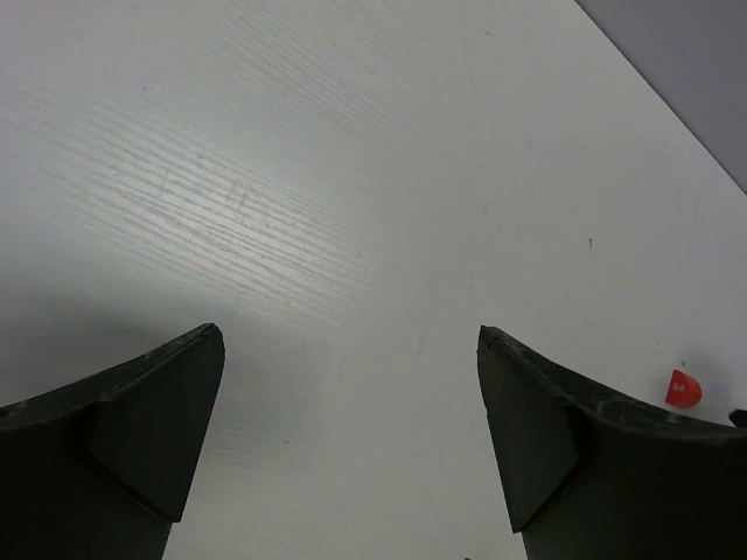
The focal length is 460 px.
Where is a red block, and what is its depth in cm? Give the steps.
Location: (683, 389)
Endpoints: (669, 386), (702, 395)
Span in the image = sqrt((702 - 669)**2 + (395 - 386)**2) = 34 px
Real span ~ 3.8 cm
Distance = focal length * real span / span in the image = 460 * 3.8 / 34 = 51.4 cm
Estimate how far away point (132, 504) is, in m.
0.093
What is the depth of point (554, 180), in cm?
38.0
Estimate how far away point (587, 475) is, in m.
0.075
